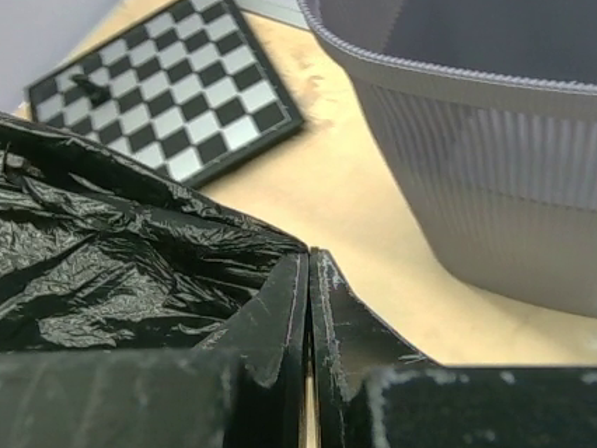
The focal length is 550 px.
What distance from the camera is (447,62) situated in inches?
16.78

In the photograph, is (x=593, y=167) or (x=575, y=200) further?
(x=575, y=200)

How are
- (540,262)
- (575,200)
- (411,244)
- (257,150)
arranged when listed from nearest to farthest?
(575,200) < (540,262) < (411,244) < (257,150)

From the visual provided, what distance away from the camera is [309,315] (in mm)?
100

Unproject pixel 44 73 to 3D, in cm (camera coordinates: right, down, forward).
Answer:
(-39.7, -23.5, 85.5)

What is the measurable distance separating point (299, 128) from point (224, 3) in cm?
24.8

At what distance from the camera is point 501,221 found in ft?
1.029

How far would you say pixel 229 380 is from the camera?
37mm

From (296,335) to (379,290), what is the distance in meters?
0.408

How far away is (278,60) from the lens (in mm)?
660

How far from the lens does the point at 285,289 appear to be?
0.367ft

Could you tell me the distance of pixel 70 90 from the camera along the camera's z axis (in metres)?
0.736

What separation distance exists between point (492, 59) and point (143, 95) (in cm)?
42.0

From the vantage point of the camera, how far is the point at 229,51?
66.6cm

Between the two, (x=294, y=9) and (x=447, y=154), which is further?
(x=294, y=9)

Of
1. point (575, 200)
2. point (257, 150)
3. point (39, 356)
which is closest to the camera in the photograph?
point (39, 356)

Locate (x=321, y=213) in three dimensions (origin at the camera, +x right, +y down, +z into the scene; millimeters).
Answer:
(23, -11, 544)

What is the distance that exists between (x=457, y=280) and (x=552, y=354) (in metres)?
0.094

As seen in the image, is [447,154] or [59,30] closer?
[447,154]

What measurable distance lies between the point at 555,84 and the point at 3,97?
844 millimetres

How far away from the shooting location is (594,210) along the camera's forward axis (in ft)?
0.840

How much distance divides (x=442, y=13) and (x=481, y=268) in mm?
192

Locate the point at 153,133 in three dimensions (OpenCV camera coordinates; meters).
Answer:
(-0.169, -0.106, 0.643)
